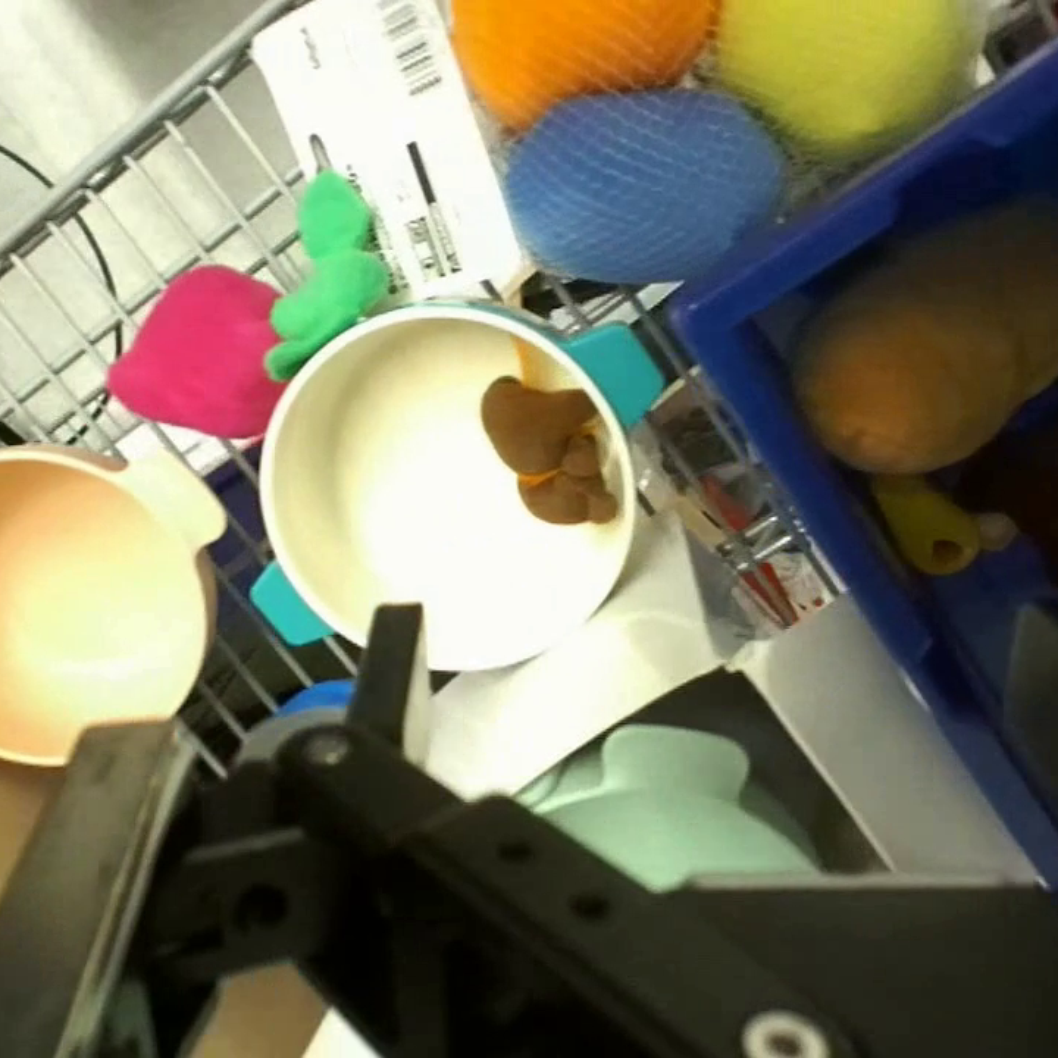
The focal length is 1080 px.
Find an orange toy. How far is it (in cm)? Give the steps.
Location: (542, 49)
Endpoints: (462, 66), (691, 66)
Apparent size = 691 − 462 = 229 px
Physical size ≈ 7.0 cm
Distance = focal length × physical size ÷ apparent size = 1080 × 7.0 ÷ 229 = 33.0 cm
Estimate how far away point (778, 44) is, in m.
0.314
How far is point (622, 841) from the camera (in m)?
0.260
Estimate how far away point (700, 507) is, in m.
0.386
